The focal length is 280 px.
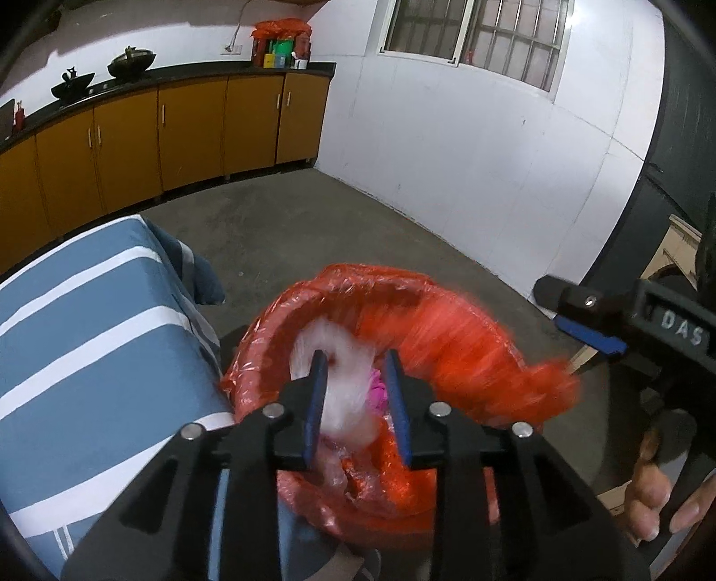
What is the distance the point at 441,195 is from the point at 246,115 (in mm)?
1254

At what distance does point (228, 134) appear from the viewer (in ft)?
4.35

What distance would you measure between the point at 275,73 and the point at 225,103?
374mm

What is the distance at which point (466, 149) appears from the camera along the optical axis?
116.4cm

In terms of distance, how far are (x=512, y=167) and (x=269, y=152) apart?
1.48 metres

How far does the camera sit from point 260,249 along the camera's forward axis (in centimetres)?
112.6

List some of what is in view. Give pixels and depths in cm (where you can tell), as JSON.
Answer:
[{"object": "pink scrap", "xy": [378, 391]}, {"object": "blurred white plastic bag", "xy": [340, 385]}, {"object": "red plastic bag", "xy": [358, 286], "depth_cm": 29.7}]

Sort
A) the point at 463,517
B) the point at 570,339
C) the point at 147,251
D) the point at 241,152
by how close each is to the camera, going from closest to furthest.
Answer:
1. the point at 463,517
2. the point at 147,251
3. the point at 570,339
4. the point at 241,152

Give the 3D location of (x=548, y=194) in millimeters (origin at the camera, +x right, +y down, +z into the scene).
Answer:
(868, -444, 963)

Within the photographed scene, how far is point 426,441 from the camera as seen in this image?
70 millimetres

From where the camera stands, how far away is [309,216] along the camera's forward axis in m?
1.40

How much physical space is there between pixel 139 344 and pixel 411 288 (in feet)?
0.95

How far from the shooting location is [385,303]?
1.062 ft

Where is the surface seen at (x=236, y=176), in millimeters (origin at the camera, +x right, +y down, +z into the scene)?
(-836, -805, 1655)

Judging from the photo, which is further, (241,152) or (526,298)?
(241,152)

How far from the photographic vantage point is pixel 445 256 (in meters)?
1.37

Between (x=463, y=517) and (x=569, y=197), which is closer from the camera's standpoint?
(x=463, y=517)

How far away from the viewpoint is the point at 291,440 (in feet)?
0.23
